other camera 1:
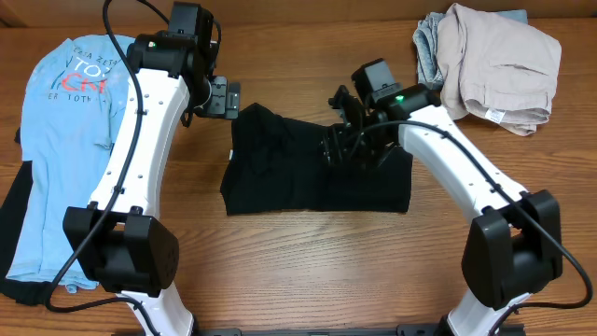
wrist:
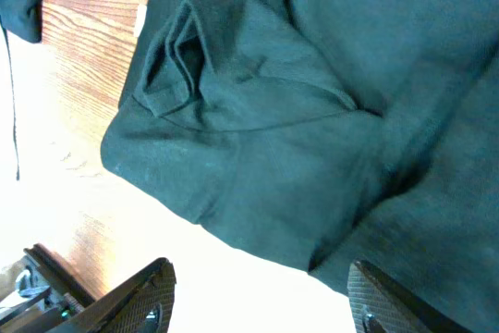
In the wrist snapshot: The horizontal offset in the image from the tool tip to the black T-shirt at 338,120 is 41mm right.
